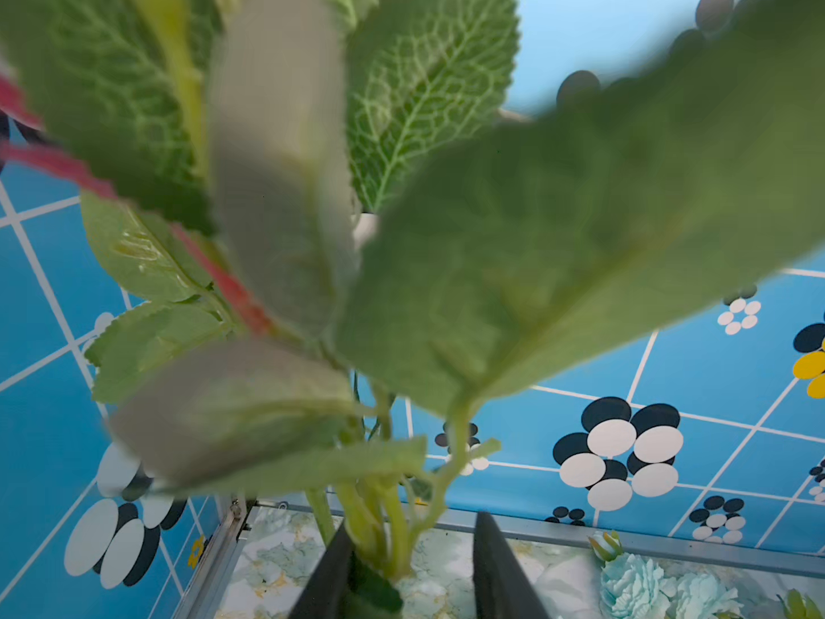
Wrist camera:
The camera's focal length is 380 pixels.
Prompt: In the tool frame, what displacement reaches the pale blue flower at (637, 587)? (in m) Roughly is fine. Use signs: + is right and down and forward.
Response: 0.23, 0.31, 0.17

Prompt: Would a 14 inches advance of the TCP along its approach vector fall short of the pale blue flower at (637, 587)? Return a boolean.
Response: false

